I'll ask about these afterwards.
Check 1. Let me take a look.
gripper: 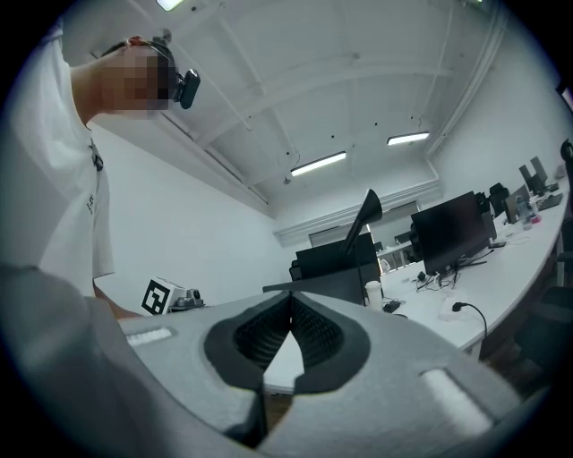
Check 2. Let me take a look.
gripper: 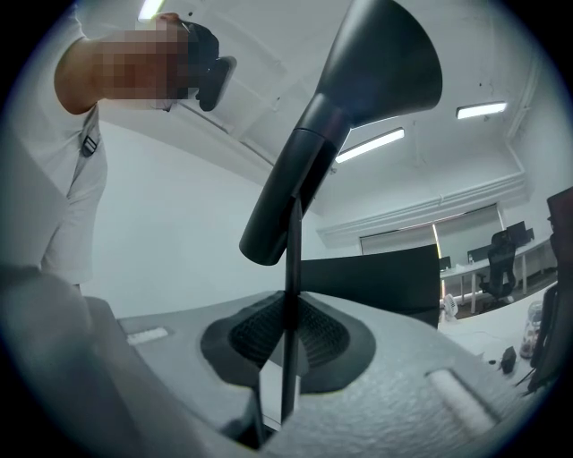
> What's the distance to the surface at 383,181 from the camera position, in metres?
Its depth is about 2.81 m.
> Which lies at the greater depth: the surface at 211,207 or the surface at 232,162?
The more distant is the surface at 232,162.
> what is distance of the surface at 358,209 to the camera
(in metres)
Approximately 3.13 m.
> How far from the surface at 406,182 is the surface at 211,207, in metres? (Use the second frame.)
I'd say 3.83 m.
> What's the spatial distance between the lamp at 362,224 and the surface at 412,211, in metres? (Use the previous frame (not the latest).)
Somewhere around 4.44 m.
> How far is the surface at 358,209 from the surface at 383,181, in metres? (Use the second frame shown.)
~0.95 m
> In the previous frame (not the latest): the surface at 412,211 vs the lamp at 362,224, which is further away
The surface at 412,211 is further away.
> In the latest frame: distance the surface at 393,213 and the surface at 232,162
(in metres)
That's roughly 3.19 m.
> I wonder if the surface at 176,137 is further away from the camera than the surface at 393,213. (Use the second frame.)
No.
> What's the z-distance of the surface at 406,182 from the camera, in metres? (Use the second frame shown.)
The surface at 406,182 sits about 2.44 m away.
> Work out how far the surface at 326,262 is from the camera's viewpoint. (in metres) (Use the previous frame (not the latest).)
It's about 1.03 m away.
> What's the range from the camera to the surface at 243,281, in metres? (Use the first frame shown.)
1.98 m from the camera.
